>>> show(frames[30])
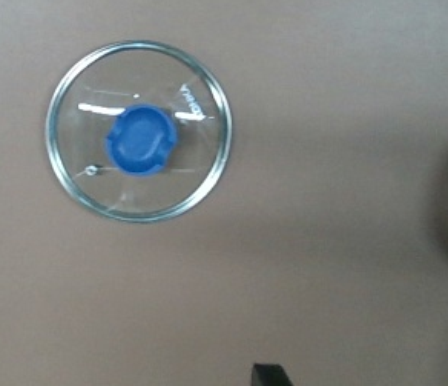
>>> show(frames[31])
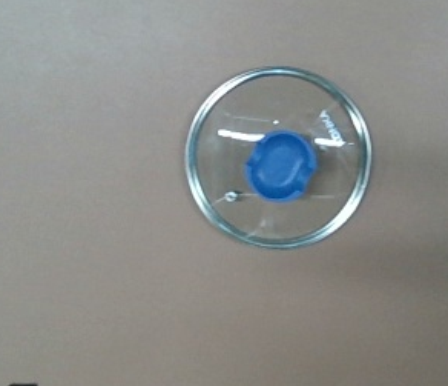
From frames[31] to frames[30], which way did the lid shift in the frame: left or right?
left
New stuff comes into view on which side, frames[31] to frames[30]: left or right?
right
